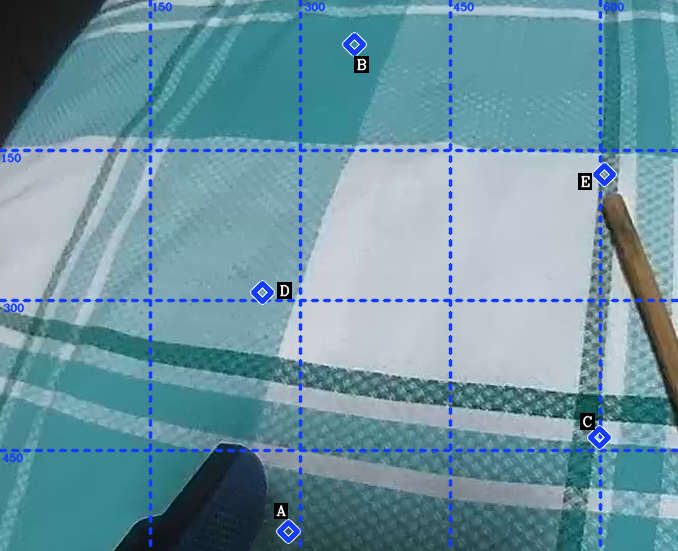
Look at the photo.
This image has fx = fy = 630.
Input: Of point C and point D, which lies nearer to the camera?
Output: point C
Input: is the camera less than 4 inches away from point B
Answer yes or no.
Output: no
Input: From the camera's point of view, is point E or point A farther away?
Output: point E
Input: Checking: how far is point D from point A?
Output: 2.6 inches
